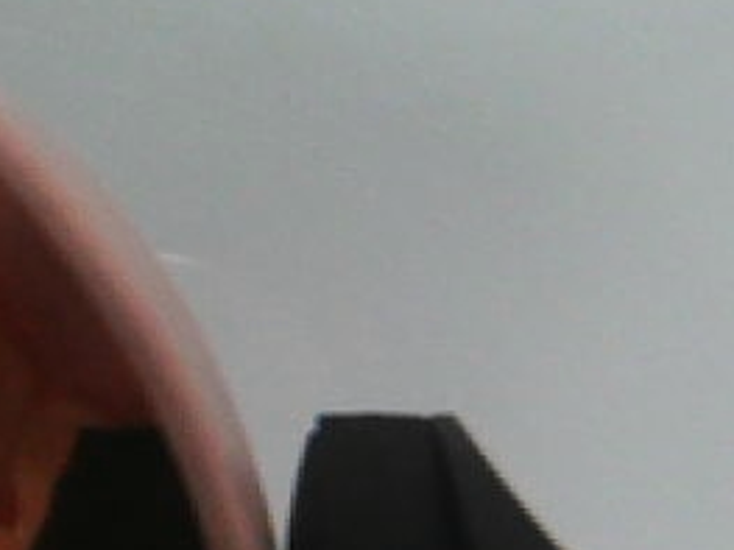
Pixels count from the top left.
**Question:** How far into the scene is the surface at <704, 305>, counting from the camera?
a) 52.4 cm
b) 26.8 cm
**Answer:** b

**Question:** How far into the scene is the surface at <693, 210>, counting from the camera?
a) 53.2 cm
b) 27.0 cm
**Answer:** b

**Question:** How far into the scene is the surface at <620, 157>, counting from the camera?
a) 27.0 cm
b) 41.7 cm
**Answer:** a

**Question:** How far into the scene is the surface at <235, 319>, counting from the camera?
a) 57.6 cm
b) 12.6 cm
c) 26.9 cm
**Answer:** c

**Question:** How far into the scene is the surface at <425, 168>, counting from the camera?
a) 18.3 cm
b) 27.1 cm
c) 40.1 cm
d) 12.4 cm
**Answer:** b

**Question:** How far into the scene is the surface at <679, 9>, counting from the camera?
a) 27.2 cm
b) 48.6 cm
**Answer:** a

